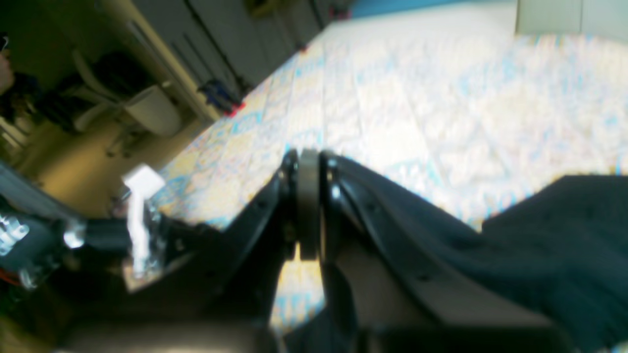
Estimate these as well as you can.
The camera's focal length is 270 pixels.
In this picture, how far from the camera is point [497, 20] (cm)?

Around 54 cm

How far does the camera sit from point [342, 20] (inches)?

Around 33 in

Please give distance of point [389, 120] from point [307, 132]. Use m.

Around 0.16 m

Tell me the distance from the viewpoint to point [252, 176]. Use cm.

Around 52 cm

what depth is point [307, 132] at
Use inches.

Around 21 in

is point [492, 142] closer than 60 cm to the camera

Yes

